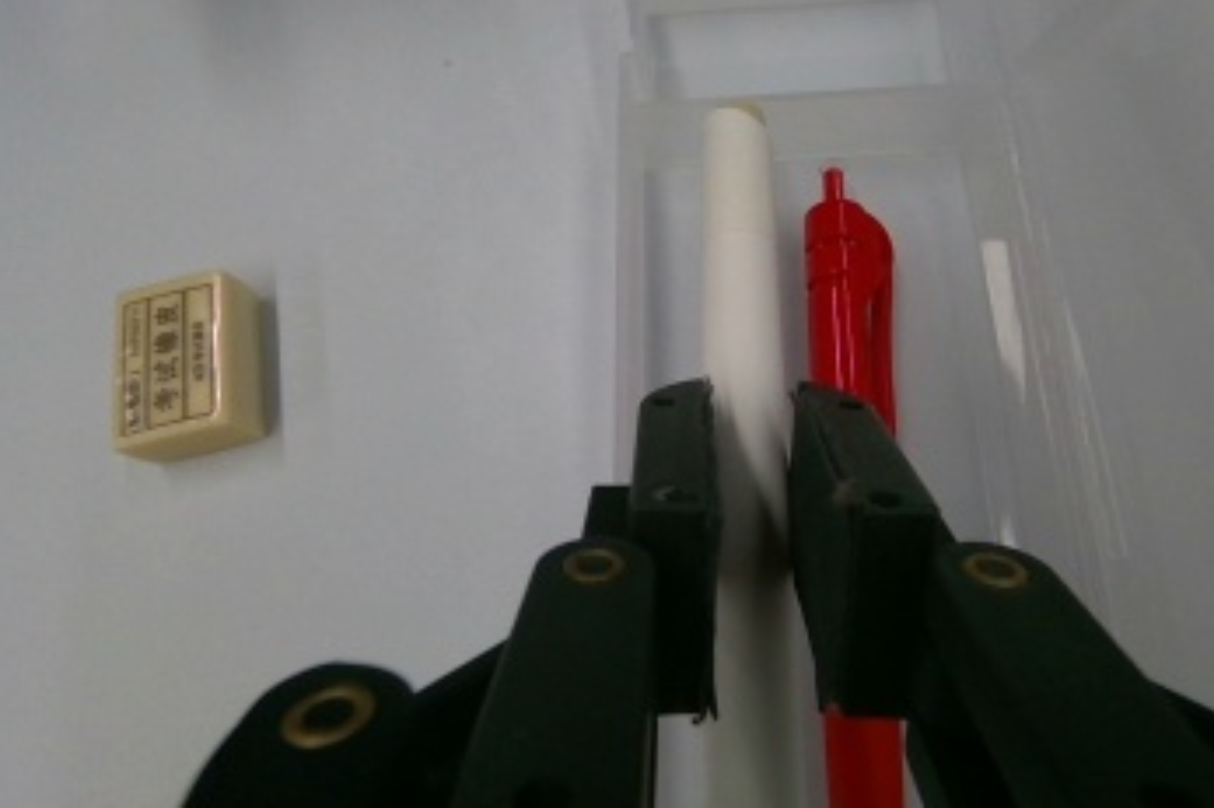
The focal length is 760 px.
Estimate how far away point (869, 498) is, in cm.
7.2
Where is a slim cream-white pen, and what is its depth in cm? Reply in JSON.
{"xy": [732, 341], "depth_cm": 9.7}
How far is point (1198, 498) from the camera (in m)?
0.133
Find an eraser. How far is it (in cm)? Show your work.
Pixel: (187, 369)
Edges: (188, 278), (188, 456)
Apparent size = 456 - 278 = 178 px
Physical size ≈ 3.4 cm
Distance from the camera = focal length × physical size / apparent size = 760 × 3.4 / 178 = 14.5 cm
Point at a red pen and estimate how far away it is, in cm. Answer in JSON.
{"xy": [848, 243], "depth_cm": 14.1}
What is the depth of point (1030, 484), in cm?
13.5
